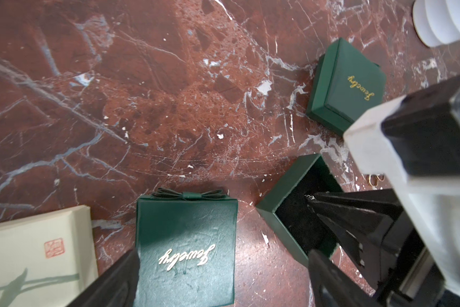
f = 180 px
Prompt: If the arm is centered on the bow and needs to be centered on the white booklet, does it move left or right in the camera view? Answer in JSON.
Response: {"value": "left"}

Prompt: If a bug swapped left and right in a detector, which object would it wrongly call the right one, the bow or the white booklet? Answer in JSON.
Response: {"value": "the white booklet"}

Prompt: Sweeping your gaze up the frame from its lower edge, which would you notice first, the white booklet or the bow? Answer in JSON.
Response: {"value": "the white booklet"}

